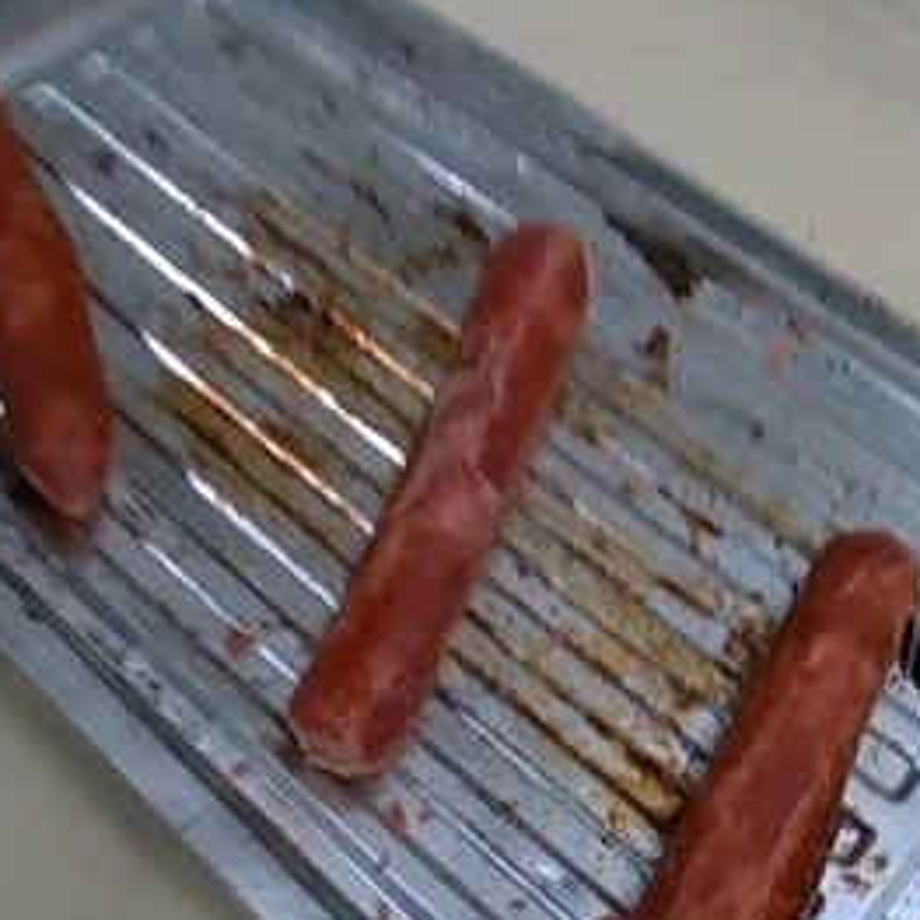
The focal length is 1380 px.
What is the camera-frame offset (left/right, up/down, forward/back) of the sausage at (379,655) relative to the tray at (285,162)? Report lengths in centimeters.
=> right 1.8 cm / down 8.5 cm / back 6.9 cm
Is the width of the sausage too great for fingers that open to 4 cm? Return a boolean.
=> false
